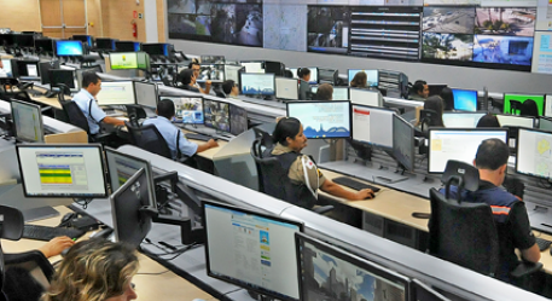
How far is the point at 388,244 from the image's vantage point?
197cm

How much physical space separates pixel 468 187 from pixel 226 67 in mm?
7333

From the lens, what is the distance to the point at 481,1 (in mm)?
8542

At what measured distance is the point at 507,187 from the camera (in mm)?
3645

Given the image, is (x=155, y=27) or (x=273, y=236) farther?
(x=155, y=27)

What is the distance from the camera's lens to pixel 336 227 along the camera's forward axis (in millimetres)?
2128

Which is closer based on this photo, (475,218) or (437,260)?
(437,260)

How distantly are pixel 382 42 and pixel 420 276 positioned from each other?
29.2ft

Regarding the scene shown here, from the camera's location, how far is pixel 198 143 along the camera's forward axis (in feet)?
17.2

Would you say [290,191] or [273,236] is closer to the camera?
[273,236]

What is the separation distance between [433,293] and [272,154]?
2.39 meters

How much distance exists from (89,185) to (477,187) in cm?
232

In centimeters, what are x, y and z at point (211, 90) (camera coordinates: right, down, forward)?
(-99, -96, 870)

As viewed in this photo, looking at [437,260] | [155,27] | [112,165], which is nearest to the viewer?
[437,260]

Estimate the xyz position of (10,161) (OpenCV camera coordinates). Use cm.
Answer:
(-167, 6, 368)

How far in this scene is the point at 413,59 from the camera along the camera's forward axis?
9741mm

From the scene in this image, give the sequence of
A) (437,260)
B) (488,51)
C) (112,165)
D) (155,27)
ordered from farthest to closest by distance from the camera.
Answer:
1. (155,27)
2. (488,51)
3. (112,165)
4. (437,260)

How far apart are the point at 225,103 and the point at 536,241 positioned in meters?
3.36

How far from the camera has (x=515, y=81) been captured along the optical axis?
8364 millimetres

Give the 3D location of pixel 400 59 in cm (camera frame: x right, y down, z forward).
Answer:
(233, -170, 995)

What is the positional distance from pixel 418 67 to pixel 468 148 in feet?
20.0

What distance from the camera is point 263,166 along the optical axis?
12.1ft

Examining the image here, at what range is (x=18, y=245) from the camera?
322 centimetres
